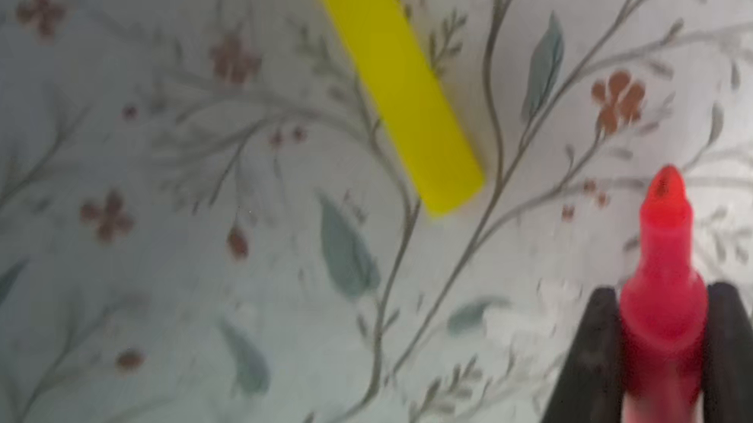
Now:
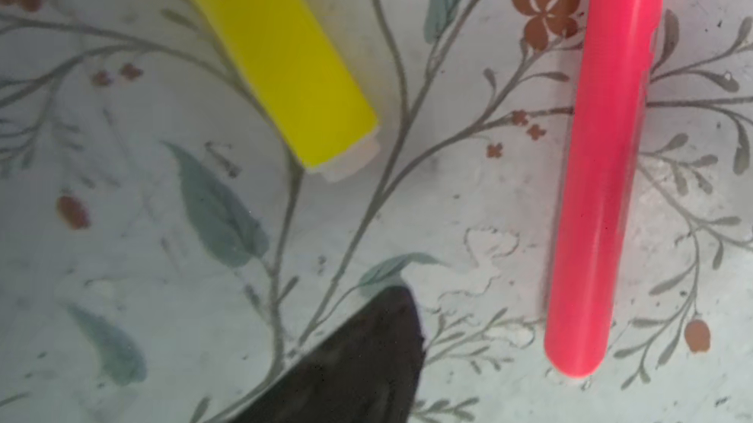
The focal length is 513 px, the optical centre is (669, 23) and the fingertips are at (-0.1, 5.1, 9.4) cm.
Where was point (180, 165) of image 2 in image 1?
[323, 210]
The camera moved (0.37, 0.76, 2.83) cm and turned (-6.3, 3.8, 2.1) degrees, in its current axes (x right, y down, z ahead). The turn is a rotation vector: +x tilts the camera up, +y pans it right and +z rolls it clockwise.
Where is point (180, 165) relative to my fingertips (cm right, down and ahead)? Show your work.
Same point in image 1: (323, 210)
Lens distortion: small
Without the rotation = (323, 210) rotated by (6.3, -3.8, -2.1) degrees = (291, 169)
Parallax in x = 291 - 180 = 111 px
Pixels from centre = 291 - 669 = -378 px
Depth = (focal length * move right - pixels from centre * move ahead) / parallax = (513 * 0.37 - (-378) * 2.83) / 111 = (189.81 - (-1069.74)) / 111 = 1259.55 / 111 = 11.3 cm
Right of the camera: about -10.8 cm
Down from the camera: about 3.0 cm
Offset = (right, down, depth) - fingertips = (-10.8, 3.0, 11.3) - (-0.1, 5.1, 9.4) = (-10.7, -2.1, 1.9) cm
Between the fingers? no
